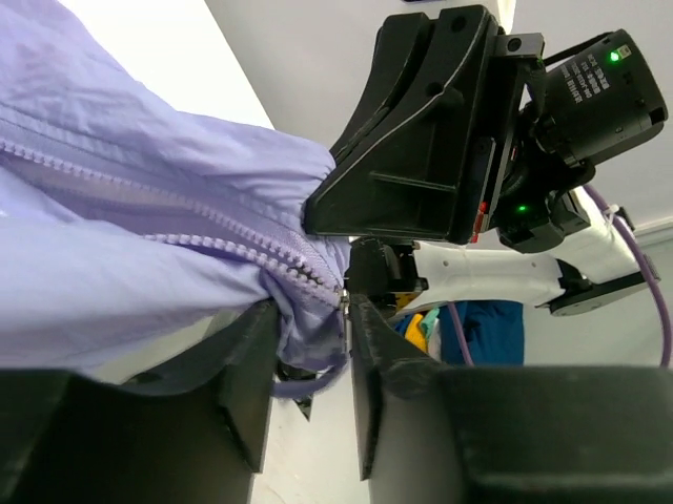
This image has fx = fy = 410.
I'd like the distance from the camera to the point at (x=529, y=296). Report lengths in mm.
Depth: 488 mm.
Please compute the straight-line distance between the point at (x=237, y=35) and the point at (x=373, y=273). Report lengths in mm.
About 424 mm.
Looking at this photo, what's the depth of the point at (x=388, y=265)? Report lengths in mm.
426 mm, roughly.
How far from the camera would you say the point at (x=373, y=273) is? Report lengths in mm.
About 420 mm from the camera.
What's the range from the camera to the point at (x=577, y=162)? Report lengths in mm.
Around 256 mm.
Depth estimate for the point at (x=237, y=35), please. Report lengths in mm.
It's roughly 598 mm from the lens.
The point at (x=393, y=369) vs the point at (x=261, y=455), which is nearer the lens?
The point at (x=393, y=369).
